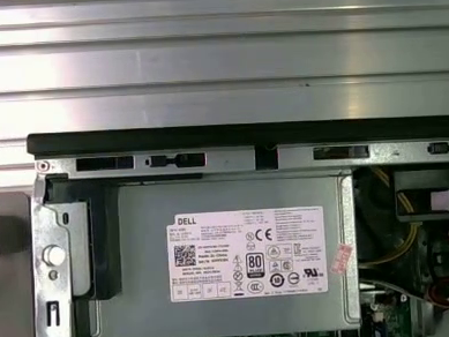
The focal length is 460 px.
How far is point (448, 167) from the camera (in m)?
0.23
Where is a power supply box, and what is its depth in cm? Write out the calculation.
Position in the image: (224, 256)
Edges: (216, 181), (225, 334)
Size in pixels = sqrt((225 - 216)^2 + (334 - 181)^2) = 153 px
Physical size: about 7.5 cm
Distance = focal length * physical size / size in pixels = 460 * 7.5 / 153 = 22.5 cm
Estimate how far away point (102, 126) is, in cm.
38.6
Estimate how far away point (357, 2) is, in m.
0.40
